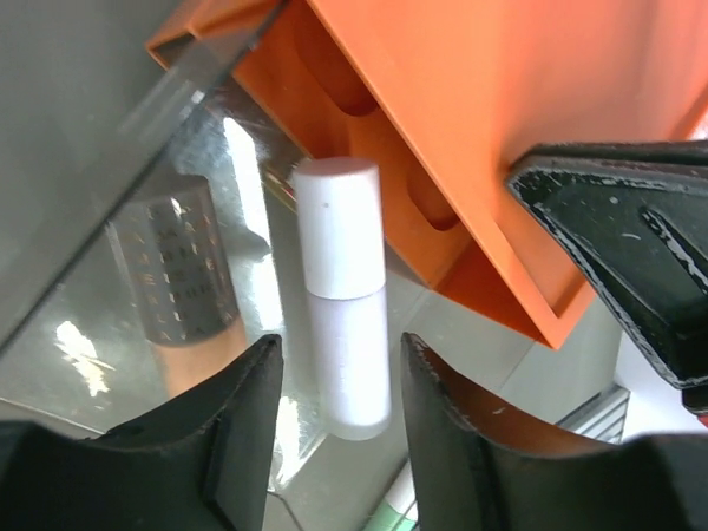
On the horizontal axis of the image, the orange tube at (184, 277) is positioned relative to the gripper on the left.
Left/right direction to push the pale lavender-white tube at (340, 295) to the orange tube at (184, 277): left.
